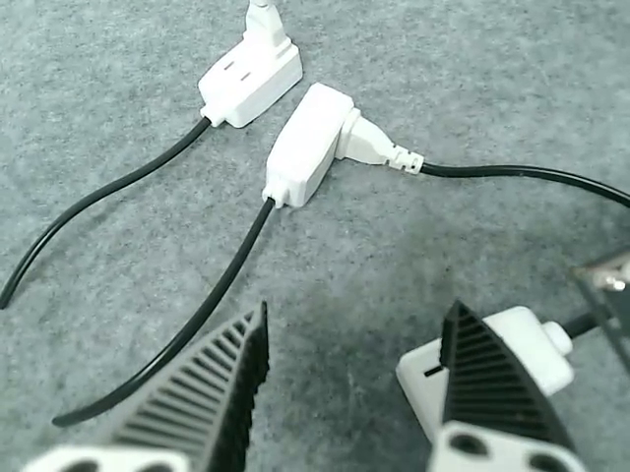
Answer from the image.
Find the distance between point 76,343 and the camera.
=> approx. 18.2 centimetres
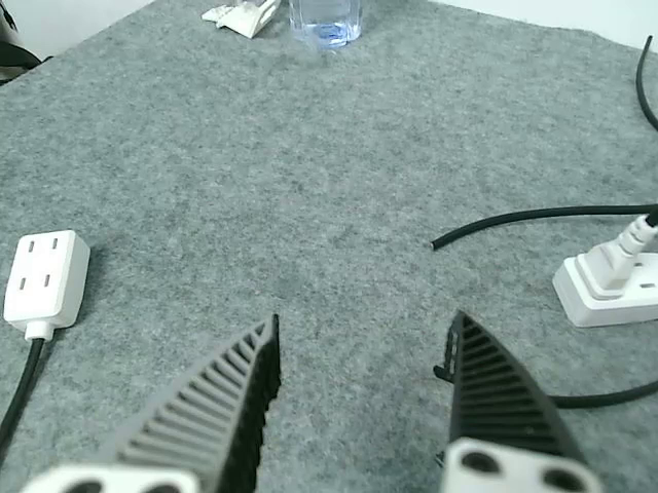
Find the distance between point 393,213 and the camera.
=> approx. 27.1 centimetres
